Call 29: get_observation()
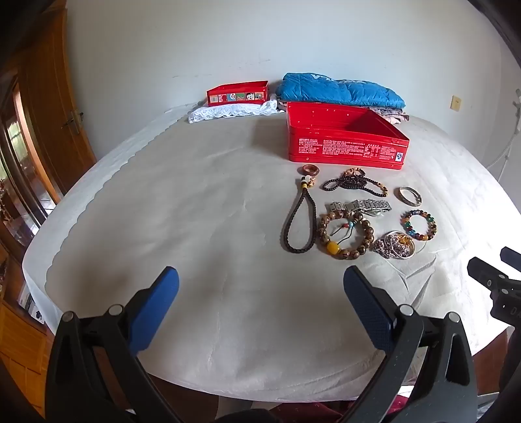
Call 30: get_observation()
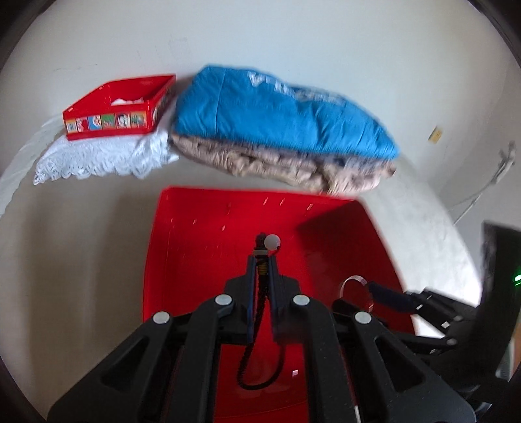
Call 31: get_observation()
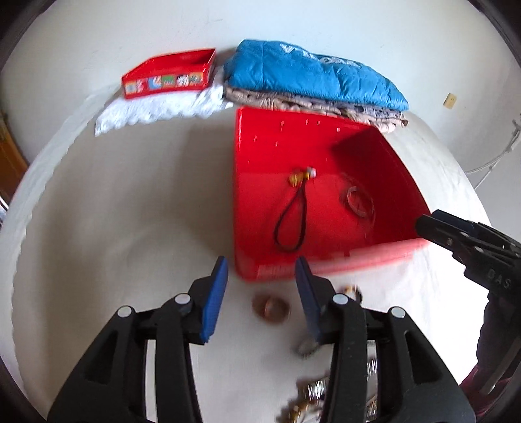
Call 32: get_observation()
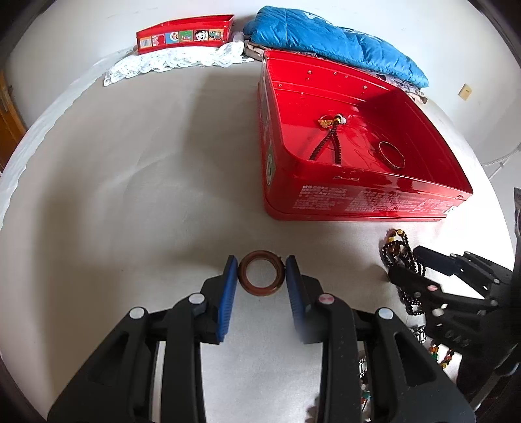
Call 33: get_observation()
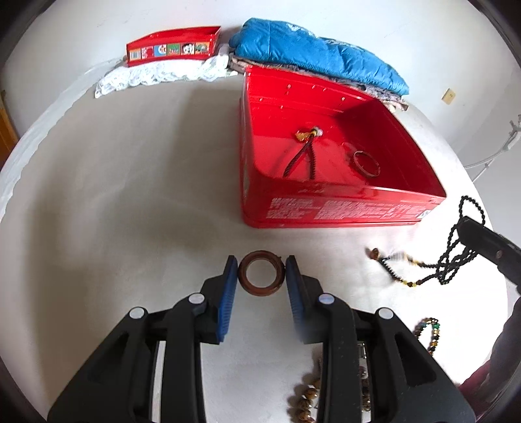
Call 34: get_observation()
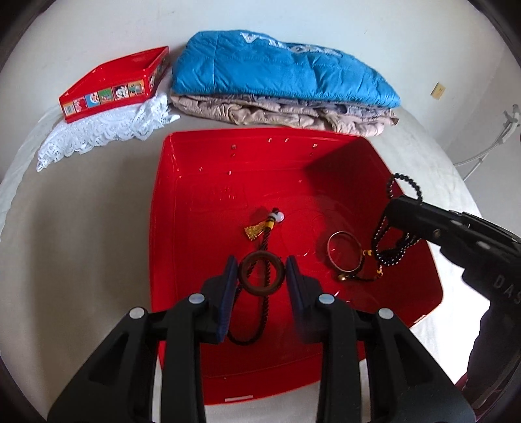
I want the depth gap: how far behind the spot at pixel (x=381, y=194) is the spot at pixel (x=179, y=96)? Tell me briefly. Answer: It's 0.07m deeper.
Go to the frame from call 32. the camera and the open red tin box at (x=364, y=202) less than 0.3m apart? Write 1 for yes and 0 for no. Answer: 1
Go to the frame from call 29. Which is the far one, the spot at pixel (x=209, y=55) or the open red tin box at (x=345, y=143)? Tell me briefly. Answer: the spot at pixel (x=209, y=55)
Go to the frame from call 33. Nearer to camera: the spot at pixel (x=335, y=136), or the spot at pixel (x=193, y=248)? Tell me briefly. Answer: The nearer one is the spot at pixel (x=193, y=248).
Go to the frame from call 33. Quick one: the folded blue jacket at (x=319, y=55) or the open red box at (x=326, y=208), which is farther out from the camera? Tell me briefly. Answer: The folded blue jacket.
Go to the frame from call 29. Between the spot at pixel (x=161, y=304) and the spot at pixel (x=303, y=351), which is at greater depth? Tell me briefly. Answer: The spot at pixel (x=303, y=351) is more distant.
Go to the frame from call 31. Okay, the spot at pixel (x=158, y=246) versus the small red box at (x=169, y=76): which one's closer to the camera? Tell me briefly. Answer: The spot at pixel (x=158, y=246), it seems.
